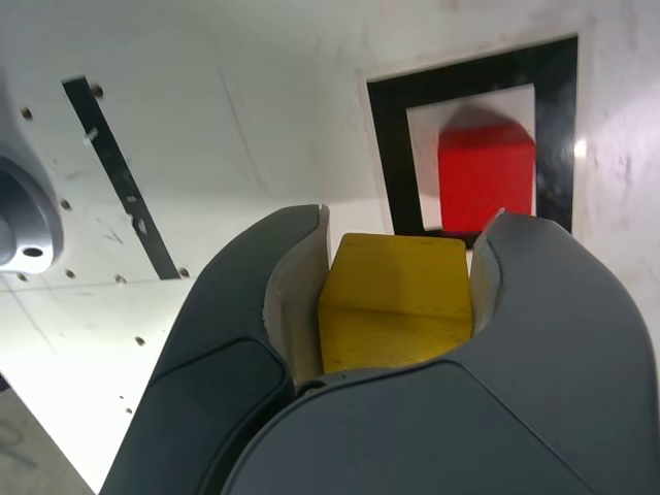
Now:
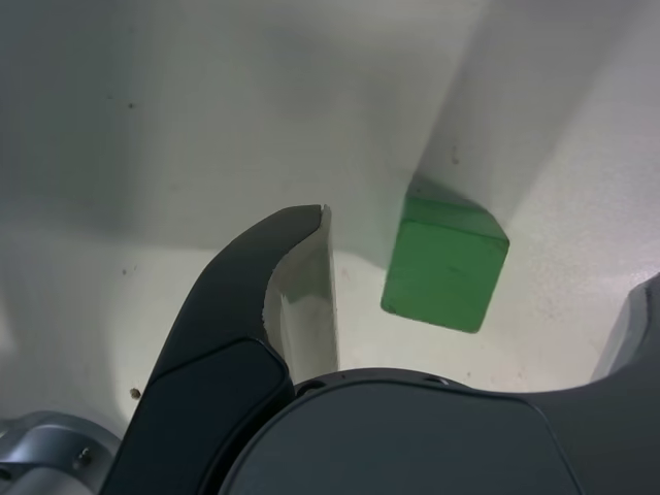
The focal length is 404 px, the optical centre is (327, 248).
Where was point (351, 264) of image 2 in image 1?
out of view
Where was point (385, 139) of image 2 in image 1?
out of view
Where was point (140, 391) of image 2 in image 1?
[30, 109]
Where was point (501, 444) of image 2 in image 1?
on the gripper
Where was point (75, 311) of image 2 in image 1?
out of view
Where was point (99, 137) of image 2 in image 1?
out of view
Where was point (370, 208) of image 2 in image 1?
out of view
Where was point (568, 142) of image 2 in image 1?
out of view
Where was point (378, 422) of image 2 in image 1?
on the gripper
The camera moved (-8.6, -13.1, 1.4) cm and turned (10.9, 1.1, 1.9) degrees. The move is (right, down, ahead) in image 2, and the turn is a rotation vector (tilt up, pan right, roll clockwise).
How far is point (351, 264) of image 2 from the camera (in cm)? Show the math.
In image 1: out of view, so can't triangulate
Depth: about 20.4 cm
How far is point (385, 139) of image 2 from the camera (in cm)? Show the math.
In image 1: out of view, so can't triangulate
Depth: about 18.0 cm
